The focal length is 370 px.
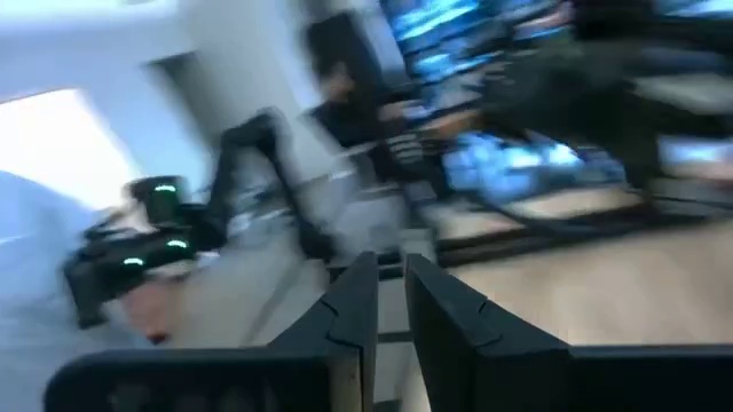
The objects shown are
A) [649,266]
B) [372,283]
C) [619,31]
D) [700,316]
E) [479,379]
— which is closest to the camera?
[479,379]

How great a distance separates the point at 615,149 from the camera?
0.662ft

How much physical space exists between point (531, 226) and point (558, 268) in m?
0.107

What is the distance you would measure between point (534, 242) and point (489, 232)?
0.334 ft

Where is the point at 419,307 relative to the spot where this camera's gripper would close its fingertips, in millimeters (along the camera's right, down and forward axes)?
(3, 7, -16)

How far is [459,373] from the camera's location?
0.069 m

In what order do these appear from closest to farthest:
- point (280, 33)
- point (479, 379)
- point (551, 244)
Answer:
1. point (479, 379)
2. point (551, 244)
3. point (280, 33)

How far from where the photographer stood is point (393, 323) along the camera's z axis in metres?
0.690

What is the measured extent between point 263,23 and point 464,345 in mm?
3843

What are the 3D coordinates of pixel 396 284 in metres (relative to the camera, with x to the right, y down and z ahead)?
(0.069, 0.166, 0.791)

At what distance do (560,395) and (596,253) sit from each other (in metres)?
0.670

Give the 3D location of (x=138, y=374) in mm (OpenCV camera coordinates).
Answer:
(-21, 16, 35)

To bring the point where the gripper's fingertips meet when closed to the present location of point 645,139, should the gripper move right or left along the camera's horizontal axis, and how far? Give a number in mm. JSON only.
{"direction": "right", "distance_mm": 139}

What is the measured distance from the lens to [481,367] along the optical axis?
60 millimetres

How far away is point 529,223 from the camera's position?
70.0 centimetres

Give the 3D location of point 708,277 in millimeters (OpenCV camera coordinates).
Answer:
(449, 93, 482)

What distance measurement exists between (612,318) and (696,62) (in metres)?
0.408

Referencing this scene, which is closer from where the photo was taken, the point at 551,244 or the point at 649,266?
the point at 649,266

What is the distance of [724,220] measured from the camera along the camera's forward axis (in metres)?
0.546

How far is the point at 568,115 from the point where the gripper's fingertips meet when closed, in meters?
0.149

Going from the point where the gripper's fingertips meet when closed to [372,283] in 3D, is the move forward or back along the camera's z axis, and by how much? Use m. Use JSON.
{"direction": "back", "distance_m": 0.026}

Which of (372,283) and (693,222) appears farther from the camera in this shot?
(693,222)

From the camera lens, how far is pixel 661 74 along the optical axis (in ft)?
0.630

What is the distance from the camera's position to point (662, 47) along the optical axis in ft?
0.653

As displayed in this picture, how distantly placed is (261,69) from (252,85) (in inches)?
6.84

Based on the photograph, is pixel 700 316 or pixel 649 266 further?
pixel 649 266

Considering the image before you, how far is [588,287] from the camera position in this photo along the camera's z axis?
55.2 centimetres
